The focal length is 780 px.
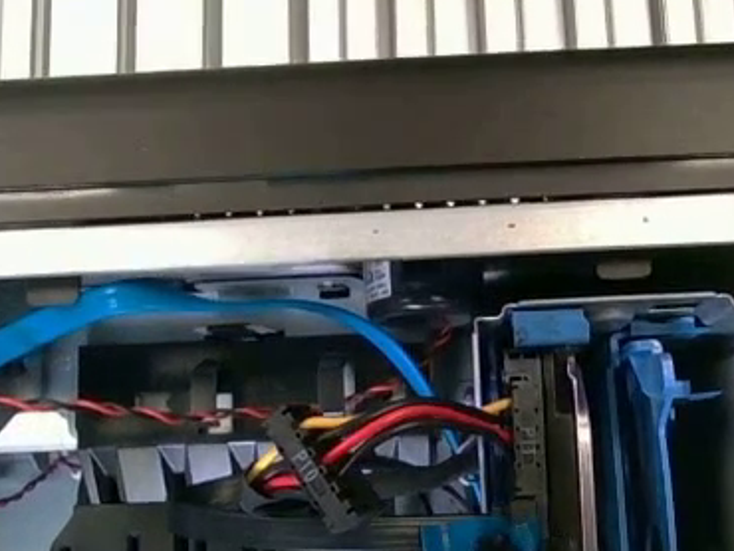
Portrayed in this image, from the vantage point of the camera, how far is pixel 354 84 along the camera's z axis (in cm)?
17.6

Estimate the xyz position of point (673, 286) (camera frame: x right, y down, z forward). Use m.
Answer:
(0.070, 0.002, 0.172)

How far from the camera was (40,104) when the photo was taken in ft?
0.609

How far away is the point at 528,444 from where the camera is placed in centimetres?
17.0

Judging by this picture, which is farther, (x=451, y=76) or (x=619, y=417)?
(x=619, y=417)

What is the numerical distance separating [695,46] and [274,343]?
13.8cm

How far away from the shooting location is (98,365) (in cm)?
24.3

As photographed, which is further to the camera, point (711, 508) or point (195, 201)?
point (711, 508)

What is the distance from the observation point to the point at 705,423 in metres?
0.202

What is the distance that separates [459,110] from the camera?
17.0cm

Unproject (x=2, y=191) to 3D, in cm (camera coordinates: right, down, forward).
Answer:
(-7.8, -1.8, 18.1)

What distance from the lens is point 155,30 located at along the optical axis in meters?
0.388

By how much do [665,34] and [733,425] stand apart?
224mm

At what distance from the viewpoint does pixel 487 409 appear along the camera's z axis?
171 mm

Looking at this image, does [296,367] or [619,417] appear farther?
[296,367]

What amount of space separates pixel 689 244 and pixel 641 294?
0.019m

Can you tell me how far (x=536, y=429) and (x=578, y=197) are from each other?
0.052 metres

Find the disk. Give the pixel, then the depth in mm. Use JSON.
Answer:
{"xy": [558, 460], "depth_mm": 170}
